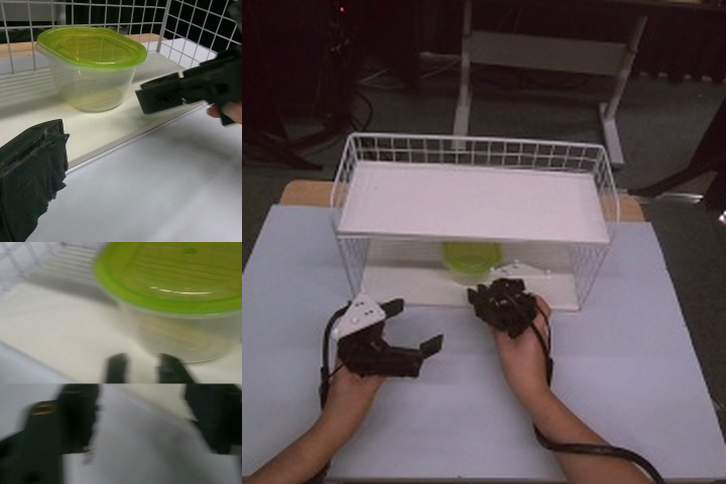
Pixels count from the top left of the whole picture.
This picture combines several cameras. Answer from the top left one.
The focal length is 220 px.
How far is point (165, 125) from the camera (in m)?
0.272
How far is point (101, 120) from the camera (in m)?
0.230
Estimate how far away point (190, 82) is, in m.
0.170
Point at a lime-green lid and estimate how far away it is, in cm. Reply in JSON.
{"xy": [91, 46], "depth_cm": 25.3}
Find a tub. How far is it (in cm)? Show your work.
Location: (93, 84)
Edge pixels: (37, 40), (129, 86)
Apparent size = √((129 - 37)² + (86 - 40)²) = 103 px
Real size ≈ 9.7 cm
Distance = focal length · real size / apparent size = 220 · 9.7 / 103 = 20.7 cm
